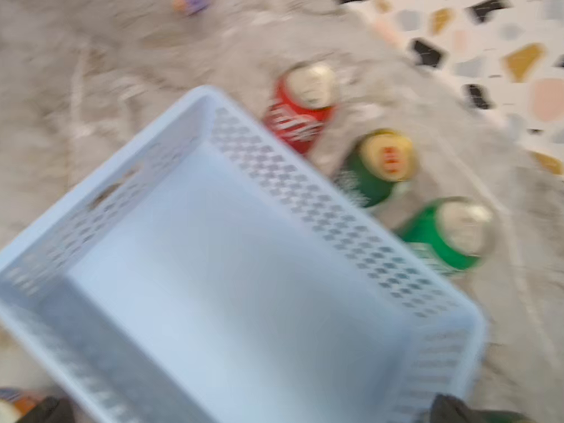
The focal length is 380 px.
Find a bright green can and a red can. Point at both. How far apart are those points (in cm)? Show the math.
Bright green can: pixel (450, 233), depth ≈ 33.0 cm
Red can: pixel (305, 89), depth ≈ 36.4 cm
Difference in the image plane ≈ 17.7 cm
Depth difference = 36.4 - 33.0 = 3.4 cm
Distance = √(difference in the image plane² + depth difference²) = √(17.7² + 3.4²) = 18.0 cm
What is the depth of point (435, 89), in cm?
57.8
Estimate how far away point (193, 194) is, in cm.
41.7
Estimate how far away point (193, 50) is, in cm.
50.9
